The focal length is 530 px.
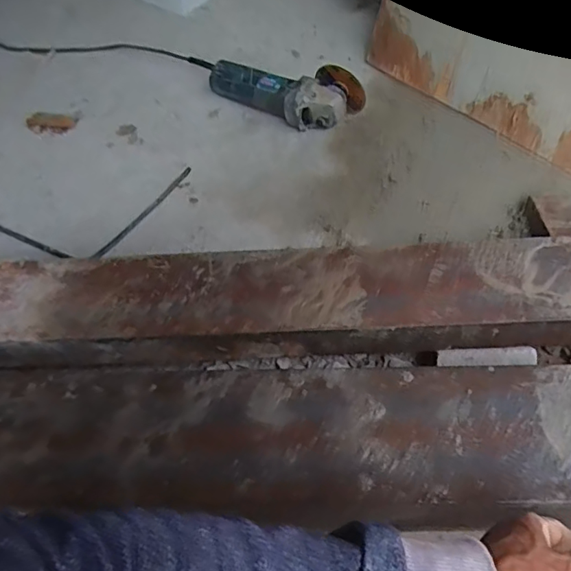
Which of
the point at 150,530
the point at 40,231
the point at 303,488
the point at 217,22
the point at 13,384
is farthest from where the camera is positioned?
the point at 217,22

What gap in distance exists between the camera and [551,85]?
789 mm

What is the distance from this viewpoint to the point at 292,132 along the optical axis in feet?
2.935

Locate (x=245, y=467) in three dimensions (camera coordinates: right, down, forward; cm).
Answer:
(-3.3, 15.0, 43.9)

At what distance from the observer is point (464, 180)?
81.9 cm

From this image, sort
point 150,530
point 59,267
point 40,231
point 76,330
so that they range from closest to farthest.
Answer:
point 150,530
point 76,330
point 59,267
point 40,231

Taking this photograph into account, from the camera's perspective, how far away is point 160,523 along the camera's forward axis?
272 mm

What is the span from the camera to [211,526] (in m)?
0.283

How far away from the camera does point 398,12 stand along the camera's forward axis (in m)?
0.906

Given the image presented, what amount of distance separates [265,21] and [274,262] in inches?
26.92

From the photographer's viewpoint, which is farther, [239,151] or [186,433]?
[239,151]

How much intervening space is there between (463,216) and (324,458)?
48.0 cm

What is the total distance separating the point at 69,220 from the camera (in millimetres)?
806

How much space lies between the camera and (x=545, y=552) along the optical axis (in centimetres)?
32.5

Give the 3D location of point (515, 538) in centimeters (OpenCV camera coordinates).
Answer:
(14.7, 16.1, 33.5)

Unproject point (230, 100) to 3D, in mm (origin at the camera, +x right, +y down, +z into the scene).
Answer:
(-97, -331, 951)

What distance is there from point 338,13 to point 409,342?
786 mm

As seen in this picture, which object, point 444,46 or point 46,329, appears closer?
point 46,329

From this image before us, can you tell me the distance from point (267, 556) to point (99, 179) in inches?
27.07

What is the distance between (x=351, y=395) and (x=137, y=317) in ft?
0.859

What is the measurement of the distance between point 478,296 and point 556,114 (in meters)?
0.398

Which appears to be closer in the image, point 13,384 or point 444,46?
point 13,384

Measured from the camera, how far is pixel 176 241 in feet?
2.530
